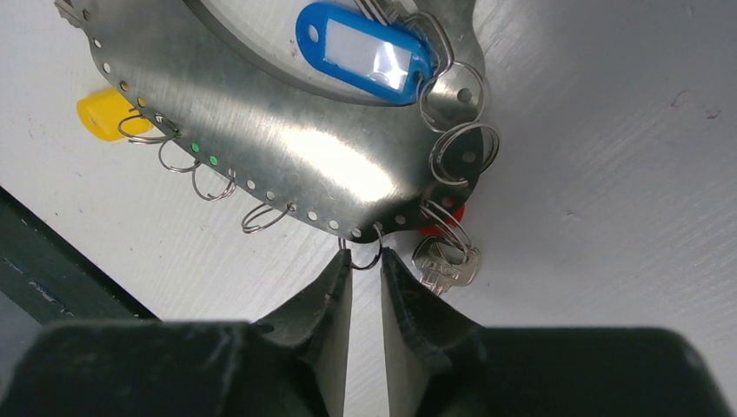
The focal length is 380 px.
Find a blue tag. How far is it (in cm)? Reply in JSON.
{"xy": [361, 51], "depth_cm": 12.1}
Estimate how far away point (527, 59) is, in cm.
10.7
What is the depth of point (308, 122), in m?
0.141
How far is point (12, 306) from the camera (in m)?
0.349
